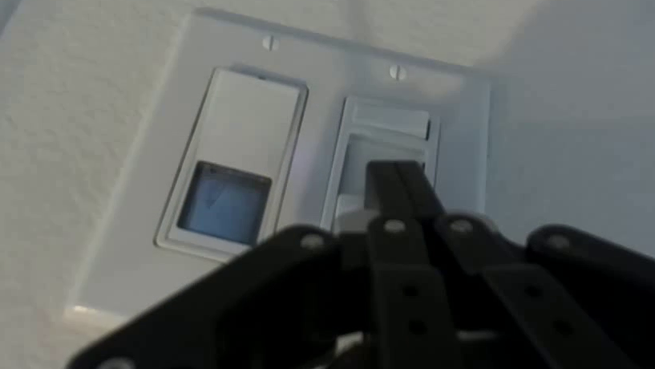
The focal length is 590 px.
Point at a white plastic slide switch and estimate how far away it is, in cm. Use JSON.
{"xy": [232, 174], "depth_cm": 18.3}
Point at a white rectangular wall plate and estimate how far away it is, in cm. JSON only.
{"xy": [393, 98], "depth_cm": 20.6}
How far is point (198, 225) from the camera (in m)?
0.174
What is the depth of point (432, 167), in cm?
19.2
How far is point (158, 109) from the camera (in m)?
0.194
